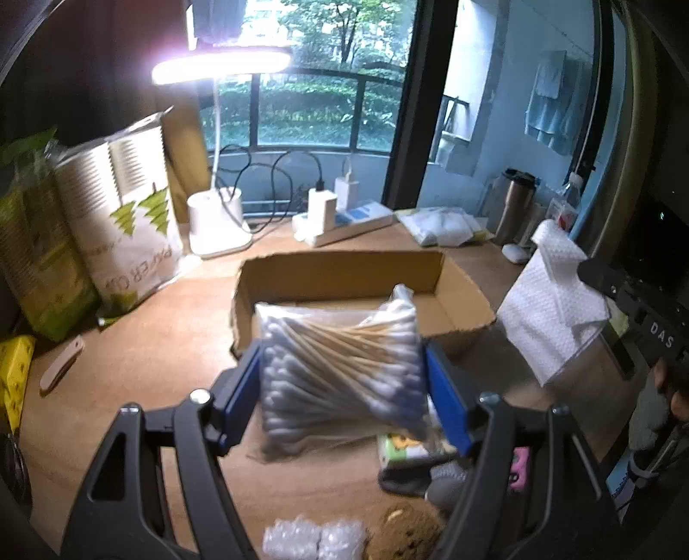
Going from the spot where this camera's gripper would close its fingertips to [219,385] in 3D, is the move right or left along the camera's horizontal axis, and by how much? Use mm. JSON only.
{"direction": "left", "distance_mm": 43}

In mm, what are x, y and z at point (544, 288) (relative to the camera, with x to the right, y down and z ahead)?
(181, 10, 185)

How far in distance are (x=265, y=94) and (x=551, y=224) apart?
560 mm

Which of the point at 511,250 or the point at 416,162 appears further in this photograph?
the point at 416,162

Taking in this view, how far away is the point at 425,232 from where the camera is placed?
462 millimetres

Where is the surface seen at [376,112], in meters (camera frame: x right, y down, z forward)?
(0.081, -0.388, 0.527)

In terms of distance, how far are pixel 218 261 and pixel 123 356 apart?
0.659 feet

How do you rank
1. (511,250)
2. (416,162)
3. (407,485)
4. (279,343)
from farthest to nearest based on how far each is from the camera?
(416,162) > (511,250) > (407,485) > (279,343)

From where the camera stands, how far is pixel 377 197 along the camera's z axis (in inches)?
28.02

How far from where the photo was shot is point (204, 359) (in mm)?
244

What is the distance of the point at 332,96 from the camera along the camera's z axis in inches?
19.10

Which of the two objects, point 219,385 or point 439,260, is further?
point 439,260

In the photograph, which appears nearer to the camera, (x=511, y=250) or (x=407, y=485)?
(x=407, y=485)

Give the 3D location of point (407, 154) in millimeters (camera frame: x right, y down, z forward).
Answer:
(147, -277, 536)

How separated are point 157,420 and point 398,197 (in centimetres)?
62.5

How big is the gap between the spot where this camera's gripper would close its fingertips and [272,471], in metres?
0.146

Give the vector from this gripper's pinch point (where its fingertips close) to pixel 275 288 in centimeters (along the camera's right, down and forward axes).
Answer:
(-7.9, -2.2, 17.6)

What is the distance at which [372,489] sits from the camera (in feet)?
0.556

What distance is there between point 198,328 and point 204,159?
0.272m

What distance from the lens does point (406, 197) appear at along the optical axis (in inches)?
23.92

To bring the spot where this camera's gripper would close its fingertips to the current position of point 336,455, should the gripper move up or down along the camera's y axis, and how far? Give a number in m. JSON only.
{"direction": "down", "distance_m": 0.119}

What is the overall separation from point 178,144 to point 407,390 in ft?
1.445

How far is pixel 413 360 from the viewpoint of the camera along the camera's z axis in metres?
0.103

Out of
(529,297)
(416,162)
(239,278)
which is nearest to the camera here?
(529,297)

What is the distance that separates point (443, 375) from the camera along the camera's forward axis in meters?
0.088

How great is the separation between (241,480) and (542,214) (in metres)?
0.667

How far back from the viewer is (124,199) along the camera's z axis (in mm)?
207
